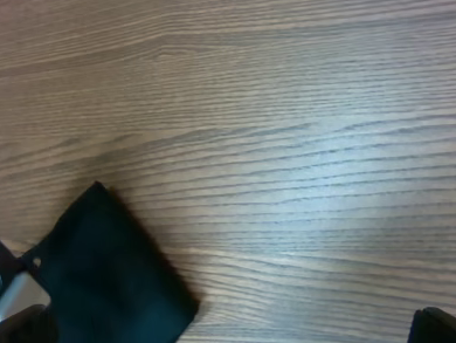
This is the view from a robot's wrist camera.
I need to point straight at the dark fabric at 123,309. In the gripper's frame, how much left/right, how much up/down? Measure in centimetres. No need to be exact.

The alignment correction needed for the dark fabric at 123,309 in the gripper's frame is 11 cm to the left and 20 cm down.

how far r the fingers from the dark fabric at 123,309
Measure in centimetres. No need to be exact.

The dark fabric at 123,309 sits 32 cm from the gripper's fingertips.

